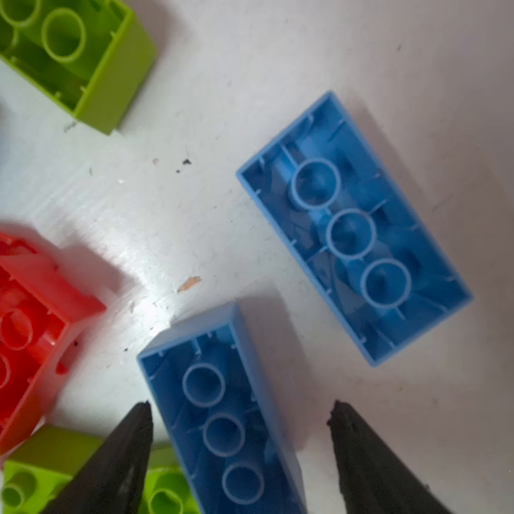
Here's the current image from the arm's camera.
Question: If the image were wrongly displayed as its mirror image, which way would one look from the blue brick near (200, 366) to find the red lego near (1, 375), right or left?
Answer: right

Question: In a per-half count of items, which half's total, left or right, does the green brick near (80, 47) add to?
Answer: left

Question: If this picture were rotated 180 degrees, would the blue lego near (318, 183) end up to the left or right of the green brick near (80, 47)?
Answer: left

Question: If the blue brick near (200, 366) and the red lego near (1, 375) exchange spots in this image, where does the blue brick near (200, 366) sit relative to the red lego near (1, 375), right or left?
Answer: left

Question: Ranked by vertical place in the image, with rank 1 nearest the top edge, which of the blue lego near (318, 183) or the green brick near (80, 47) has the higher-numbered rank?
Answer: the blue lego

